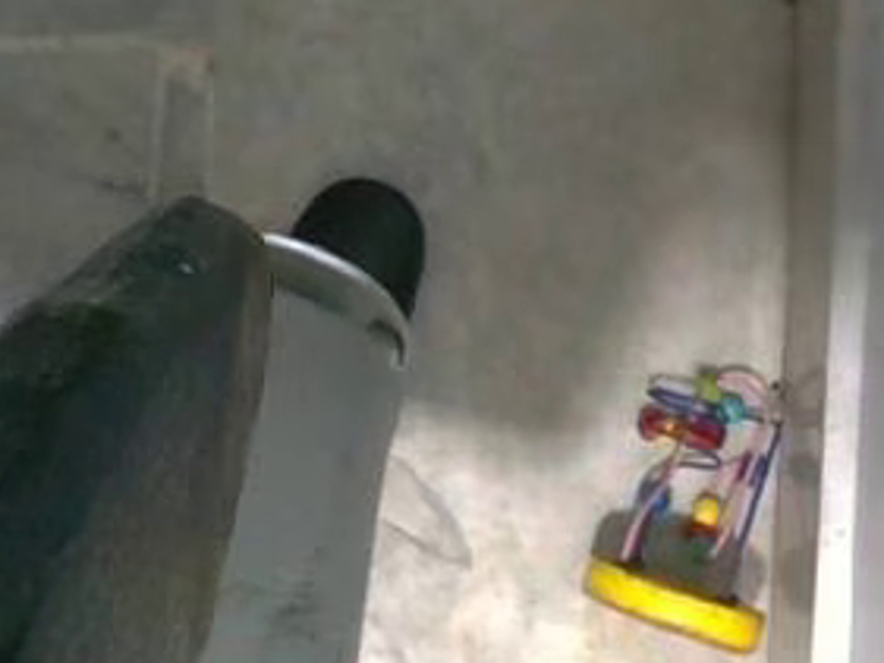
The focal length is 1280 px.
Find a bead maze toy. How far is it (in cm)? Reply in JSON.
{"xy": [665, 560], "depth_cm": 62.9}
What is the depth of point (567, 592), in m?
0.635
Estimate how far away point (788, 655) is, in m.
0.585
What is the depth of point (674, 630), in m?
0.579
